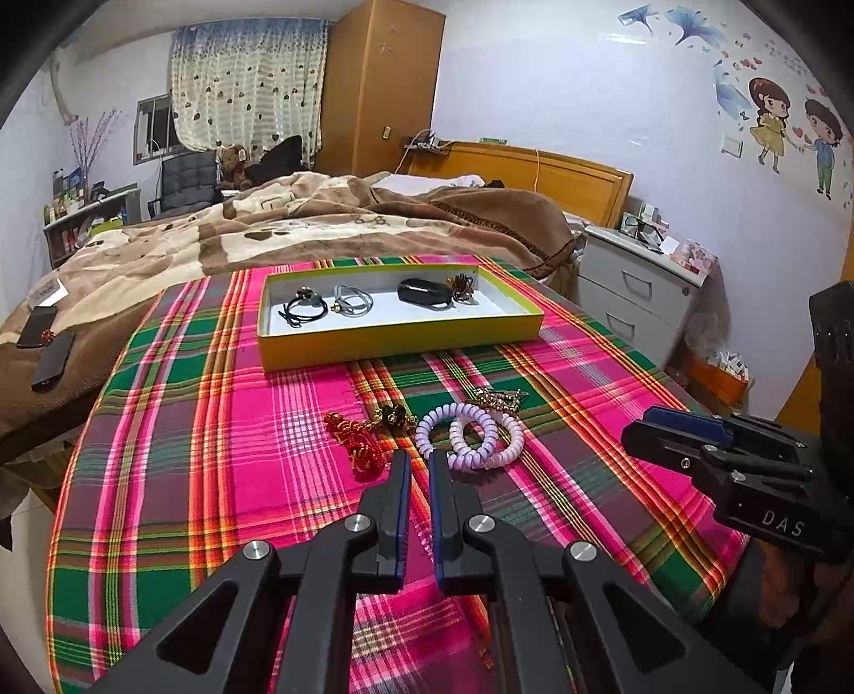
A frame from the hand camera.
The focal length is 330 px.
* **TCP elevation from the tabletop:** 6 centimeters
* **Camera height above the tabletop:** 16 centimeters
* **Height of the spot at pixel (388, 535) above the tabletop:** 8 centimeters
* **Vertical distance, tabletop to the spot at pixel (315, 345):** 2 centimeters
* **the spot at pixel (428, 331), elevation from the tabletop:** 2 centimeters
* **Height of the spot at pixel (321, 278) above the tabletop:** 2 centimeters
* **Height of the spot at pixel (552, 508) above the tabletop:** 0 centimeters
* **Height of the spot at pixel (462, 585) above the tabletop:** 8 centimeters
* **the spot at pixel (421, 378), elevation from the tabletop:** 0 centimeters
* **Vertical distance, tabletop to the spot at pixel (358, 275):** 2 centimeters
